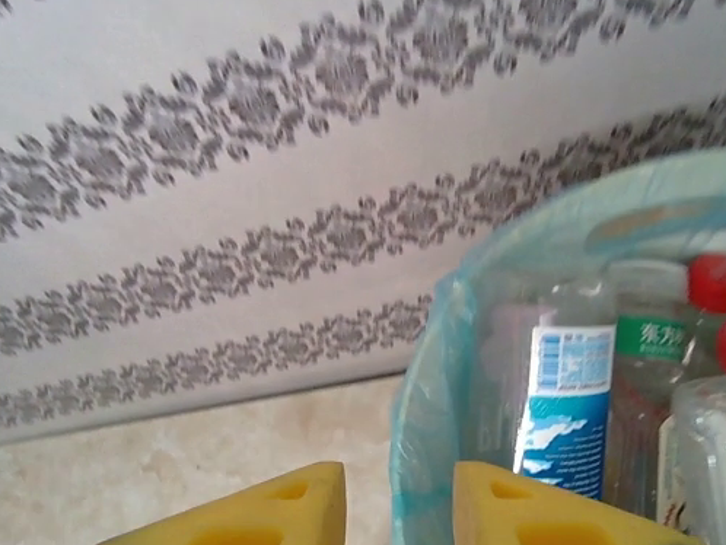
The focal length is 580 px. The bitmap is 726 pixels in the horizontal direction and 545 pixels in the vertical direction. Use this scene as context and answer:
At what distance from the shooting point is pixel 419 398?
0.790ft

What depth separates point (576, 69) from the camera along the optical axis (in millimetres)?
326

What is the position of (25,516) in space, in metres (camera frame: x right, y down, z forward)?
(-0.400, 0.290, 0.697)

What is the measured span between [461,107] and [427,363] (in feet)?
0.582

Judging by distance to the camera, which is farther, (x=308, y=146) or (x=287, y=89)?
(x=308, y=146)

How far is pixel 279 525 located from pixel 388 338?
0.503 meters

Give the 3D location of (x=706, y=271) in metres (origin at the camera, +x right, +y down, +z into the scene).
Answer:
(0.177, 0.000, 0.284)

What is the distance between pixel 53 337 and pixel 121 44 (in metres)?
0.355

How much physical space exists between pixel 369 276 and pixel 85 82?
251mm

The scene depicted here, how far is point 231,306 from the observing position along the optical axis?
52.9 cm

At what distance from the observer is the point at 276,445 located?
61.0cm

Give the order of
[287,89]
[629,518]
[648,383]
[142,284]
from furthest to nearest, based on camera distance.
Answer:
[142,284]
[287,89]
[648,383]
[629,518]

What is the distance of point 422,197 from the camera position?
414mm

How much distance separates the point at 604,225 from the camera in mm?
281

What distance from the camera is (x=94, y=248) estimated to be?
464 millimetres

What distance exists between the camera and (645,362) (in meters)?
0.266

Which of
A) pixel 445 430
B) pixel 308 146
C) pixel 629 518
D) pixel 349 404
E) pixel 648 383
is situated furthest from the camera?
pixel 349 404

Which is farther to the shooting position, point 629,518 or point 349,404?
point 349,404

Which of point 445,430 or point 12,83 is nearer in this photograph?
point 445,430

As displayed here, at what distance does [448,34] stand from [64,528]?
0.669m

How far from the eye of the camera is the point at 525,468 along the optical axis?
0.232 metres

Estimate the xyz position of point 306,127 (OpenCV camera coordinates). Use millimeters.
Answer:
(-35, -92, 365)

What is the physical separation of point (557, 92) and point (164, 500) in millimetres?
566
